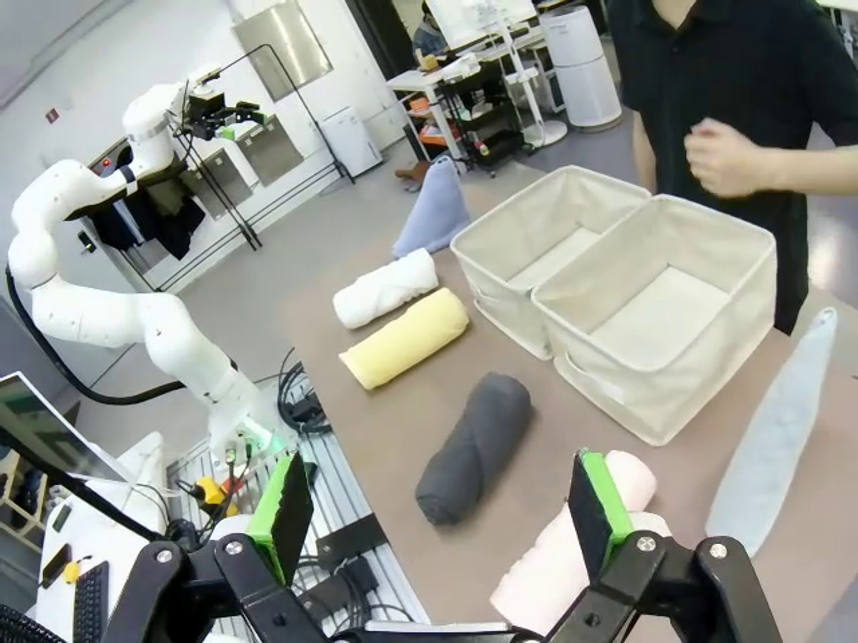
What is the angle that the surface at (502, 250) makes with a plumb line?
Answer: ~5°
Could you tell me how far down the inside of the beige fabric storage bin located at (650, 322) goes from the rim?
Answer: ~13.8 centimeters
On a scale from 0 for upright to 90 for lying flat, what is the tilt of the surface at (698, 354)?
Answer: ~4°
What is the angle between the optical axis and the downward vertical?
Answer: ~53°
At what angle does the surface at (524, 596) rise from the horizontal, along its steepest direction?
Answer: ~9°
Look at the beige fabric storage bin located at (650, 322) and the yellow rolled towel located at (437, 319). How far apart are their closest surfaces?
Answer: ~17.6 centimeters
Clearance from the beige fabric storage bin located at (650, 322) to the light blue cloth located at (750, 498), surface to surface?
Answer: ~9.2 centimeters
